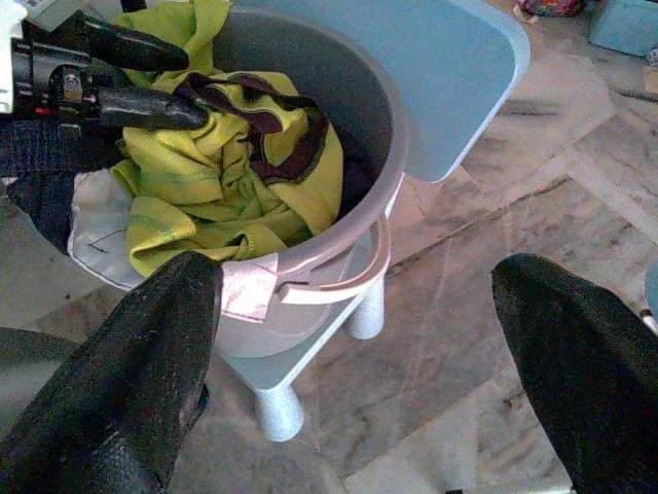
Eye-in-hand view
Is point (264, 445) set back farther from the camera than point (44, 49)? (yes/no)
Yes.
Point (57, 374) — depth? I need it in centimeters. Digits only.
6.2
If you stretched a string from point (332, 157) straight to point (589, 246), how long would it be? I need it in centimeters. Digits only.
90.1
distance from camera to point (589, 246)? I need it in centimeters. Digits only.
100.9
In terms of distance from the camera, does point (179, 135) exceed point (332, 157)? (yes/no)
No.
